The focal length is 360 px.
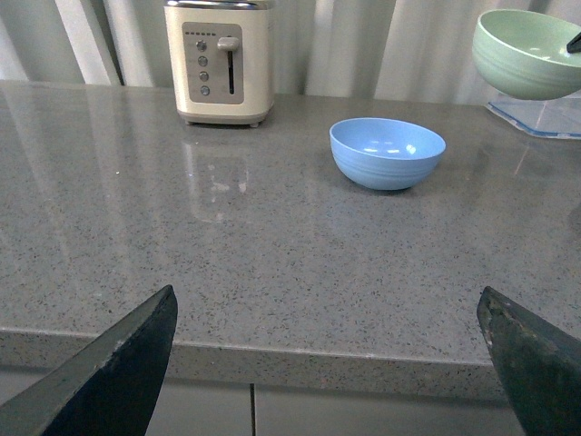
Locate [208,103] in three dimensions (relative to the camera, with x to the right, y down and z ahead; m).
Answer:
(-0.125, -0.183, 0.551)

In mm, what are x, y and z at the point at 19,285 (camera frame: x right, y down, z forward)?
(-206, 47, 273)

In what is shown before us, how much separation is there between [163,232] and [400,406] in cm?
24.6

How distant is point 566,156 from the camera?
0.557 metres

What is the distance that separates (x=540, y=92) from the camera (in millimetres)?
415

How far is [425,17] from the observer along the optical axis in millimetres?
707

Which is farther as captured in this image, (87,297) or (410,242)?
(410,242)

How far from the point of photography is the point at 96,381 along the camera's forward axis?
0.214ft

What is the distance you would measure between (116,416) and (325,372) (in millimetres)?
190

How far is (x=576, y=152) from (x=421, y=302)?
1.639 ft

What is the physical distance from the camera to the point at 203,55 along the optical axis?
514mm

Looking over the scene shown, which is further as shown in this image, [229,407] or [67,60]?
[67,60]

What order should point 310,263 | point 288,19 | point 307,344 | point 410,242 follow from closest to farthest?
point 307,344
point 310,263
point 410,242
point 288,19

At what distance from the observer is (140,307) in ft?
0.287

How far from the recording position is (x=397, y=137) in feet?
1.542

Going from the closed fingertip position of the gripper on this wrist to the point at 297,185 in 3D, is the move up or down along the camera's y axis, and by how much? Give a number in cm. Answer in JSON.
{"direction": "up", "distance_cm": 6.6}

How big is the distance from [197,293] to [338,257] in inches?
4.82

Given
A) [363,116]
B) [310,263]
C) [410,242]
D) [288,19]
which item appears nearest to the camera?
[310,263]

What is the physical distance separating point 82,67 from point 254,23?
1.679 ft

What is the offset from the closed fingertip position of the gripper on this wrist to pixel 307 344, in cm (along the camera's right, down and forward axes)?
(0.2, 5.9, 13.8)

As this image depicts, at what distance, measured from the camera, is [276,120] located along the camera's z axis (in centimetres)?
63.7

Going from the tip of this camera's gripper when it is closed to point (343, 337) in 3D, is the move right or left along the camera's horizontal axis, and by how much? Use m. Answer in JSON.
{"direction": "right", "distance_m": 0.027}

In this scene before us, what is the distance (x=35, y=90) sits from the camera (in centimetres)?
75.4

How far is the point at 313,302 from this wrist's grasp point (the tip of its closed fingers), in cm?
17.3

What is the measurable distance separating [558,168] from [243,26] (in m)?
0.490

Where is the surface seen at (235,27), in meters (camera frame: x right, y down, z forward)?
(-0.075, -0.269, 0.494)

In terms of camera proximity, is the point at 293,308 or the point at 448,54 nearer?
the point at 293,308
